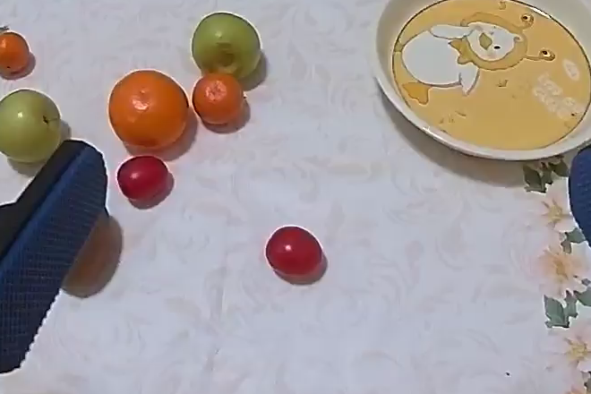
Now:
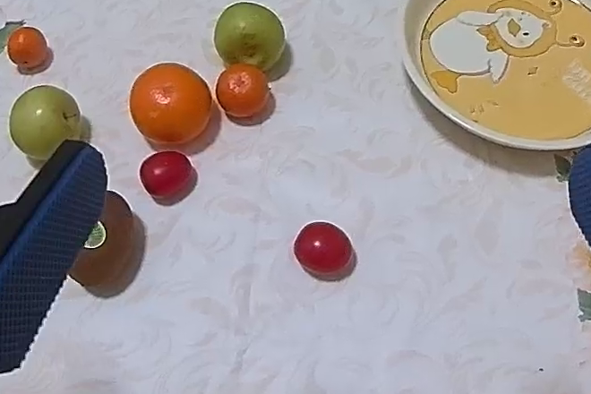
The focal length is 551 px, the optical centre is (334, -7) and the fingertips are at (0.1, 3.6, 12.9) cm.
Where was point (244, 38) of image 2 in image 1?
[220, 47]
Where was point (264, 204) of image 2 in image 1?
[236, 208]
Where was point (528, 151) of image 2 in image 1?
[496, 161]
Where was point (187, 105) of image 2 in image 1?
[164, 111]
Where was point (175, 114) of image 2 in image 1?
[153, 119]
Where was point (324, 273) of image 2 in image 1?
[294, 276]
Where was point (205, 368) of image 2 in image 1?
[178, 366]
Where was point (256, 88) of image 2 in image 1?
[231, 96]
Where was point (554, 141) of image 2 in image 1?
[523, 152]
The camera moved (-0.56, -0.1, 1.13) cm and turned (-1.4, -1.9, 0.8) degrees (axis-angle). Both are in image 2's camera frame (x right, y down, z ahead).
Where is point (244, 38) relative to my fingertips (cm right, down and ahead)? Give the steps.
Match in image 1: (220, 47)
Lens distortion: small
Without the rotation = (220, 47) rotated by (1.4, 1.9, -0.8) degrees = (240, 35)
Disparity in x = 240 - 244 = -4 px, too small to triangulate
Depth by eye ~ 38.1 cm
Right of the camera = (x - centre x) * depth / focal length = (244 - 334) * 38.1 / 551 = -6.2 cm
Down from the camera = (y - centre y) * depth / focal length = (38 - (-7)) * 38.1 / 551 = 3.1 cm
From the fingertips = (right, down, depth) - fingertips = (-6.2, 3.1, 38.1) - (0.1, 3.6, 12.9) = (-6.3, -0.5, 25.2) cm
Would the fingertips close on that exact spot? no
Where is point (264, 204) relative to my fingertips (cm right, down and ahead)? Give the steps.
Match in image 1: (236, 208)
Lens distortion: too large to triangulate
Depth by eye ~ 33.1 cm
Right of the camera ~ -4.5 cm
Down from the camera ~ 13.4 cm
From the fingertips = (right, down, depth) - fingertips = (-4.5, 13.4, 33.1) - (0.1, 3.6, 12.9) = (-4.6, 9.8, 20.2) cm
Would the fingertips close on that exact spot? no
